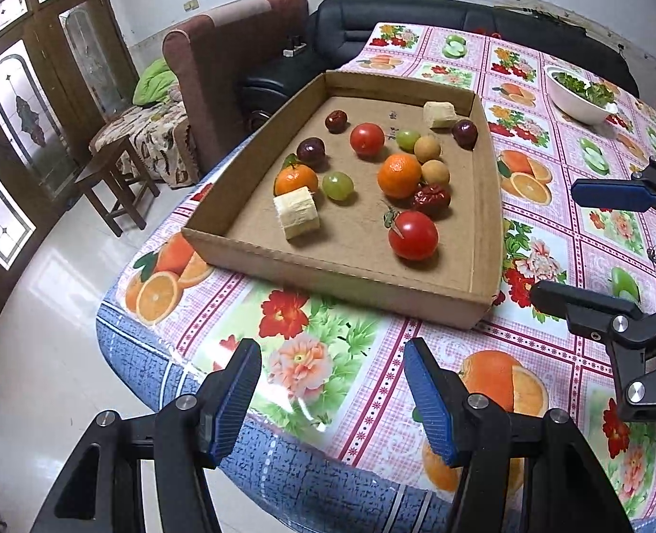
Question: From the camera, how far is the fruits at (399, 174)?
Answer: 0.204 meters

Question: I want to know how far the spot at pixel (503, 397) is from the camera.
Answer: 0.133 meters

Question: From the camera, how far is the cardboard tray at (346, 278)?
Answer: 0.158 meters

Question: What's the straight distance from the spot at pixel (503, 397) over to the fruits at (399, 174)?
Answer: 0.165 meters

Question: the depth at the spot at pixel (139, 140)?
Answer: 1.419 meters

Question: Estimate the distance from the camera to the spot at pixel (329, 381).
Answer: 0.153 meters

